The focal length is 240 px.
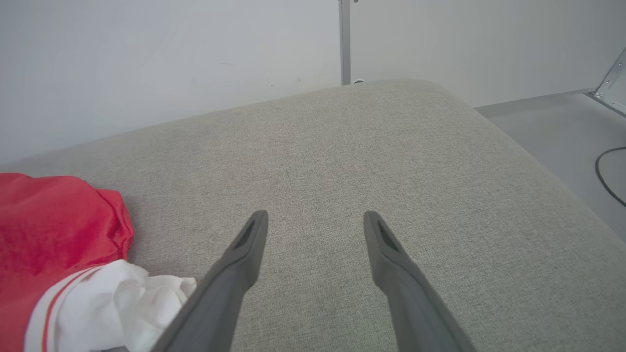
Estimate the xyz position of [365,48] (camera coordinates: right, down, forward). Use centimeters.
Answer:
(12.1, -29.0, 54.9)

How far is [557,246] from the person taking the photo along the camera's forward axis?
18.0 cm

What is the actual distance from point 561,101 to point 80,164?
1.326 metres

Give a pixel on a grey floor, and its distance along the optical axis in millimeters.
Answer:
[552,122], 775 millimeters

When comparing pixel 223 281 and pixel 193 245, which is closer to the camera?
pixel 223 281

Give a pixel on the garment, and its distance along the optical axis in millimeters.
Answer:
(48,230), 193 millimeters

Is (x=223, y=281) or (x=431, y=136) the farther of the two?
(x=431, y=136)

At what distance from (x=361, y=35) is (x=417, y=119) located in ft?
1.055

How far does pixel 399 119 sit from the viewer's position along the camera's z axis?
0.315 metres

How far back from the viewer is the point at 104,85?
47.0cm

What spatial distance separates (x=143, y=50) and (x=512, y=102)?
3.326 ft

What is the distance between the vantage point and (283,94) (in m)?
0.564

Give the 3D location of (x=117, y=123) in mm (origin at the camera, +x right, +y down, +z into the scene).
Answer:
(-432, -115, 525)

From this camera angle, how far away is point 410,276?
0.237ft

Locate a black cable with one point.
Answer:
(597, 167)

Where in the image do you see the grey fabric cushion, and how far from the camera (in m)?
[343,162], 0.262 m

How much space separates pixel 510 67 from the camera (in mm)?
663

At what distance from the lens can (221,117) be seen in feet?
1.198

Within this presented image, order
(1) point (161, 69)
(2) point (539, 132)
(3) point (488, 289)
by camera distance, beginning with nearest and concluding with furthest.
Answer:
1. (3) point (488, 289)
2. (1) point (161, 69)
3. (2) point (539, 132)

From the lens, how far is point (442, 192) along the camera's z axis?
0.224m
